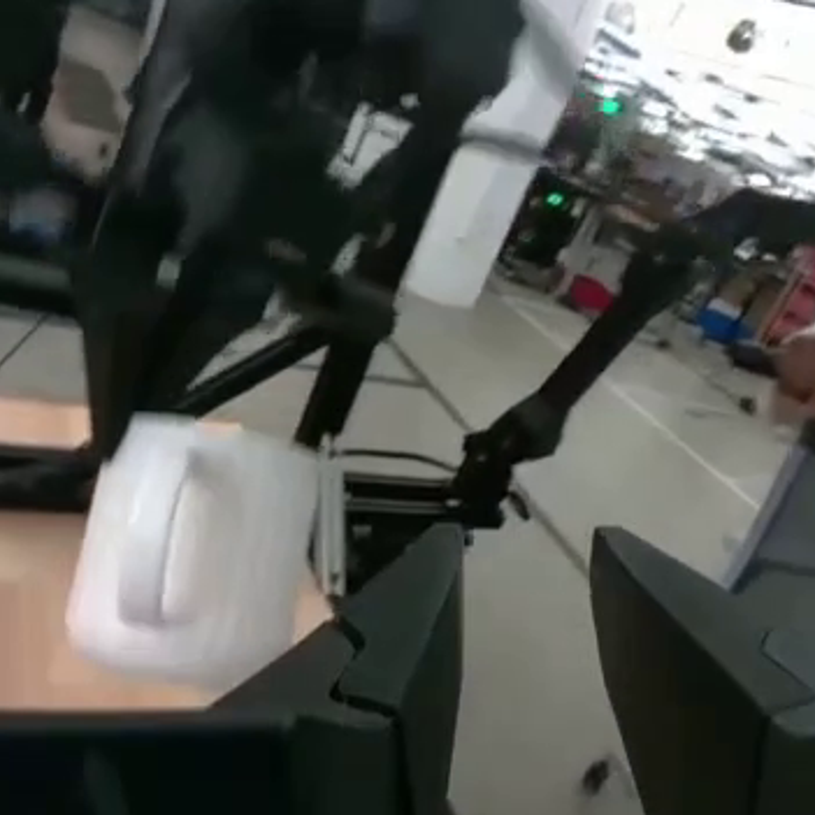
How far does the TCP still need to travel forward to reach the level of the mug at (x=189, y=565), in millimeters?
145 mm.
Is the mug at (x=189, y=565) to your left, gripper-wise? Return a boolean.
True
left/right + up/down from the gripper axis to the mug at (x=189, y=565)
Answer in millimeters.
111 mm left, 87 mm down.
